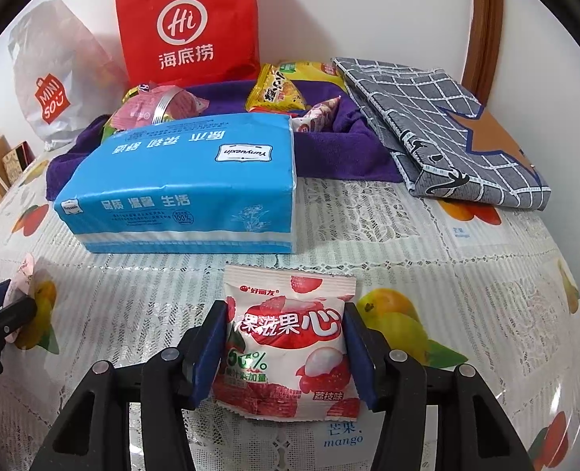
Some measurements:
Find the distance between pixel 219,336 and the camera.
Answer:
Depth: 8.9 centimetres.
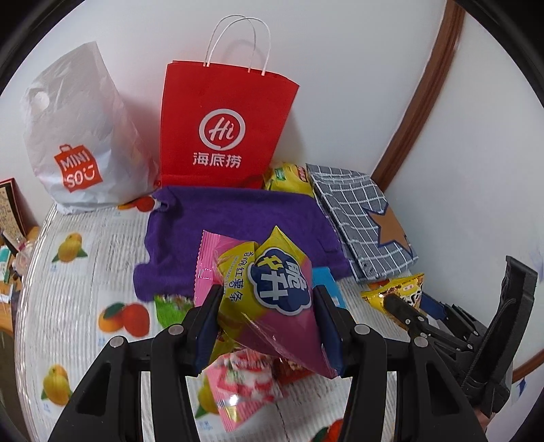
Find the distance between pixel 352,207 and the camera.
Answer:
Depth: 52.5 centimetres.
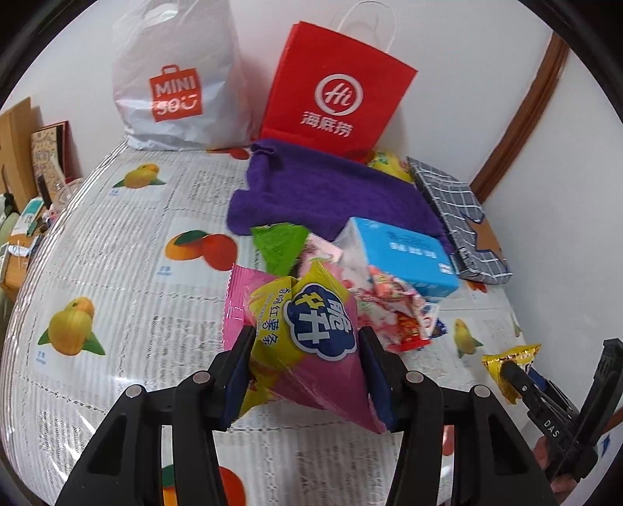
Find the distance between pixel 391,214 and the camera.
Answer:
Depth: 41.6 centimetres.
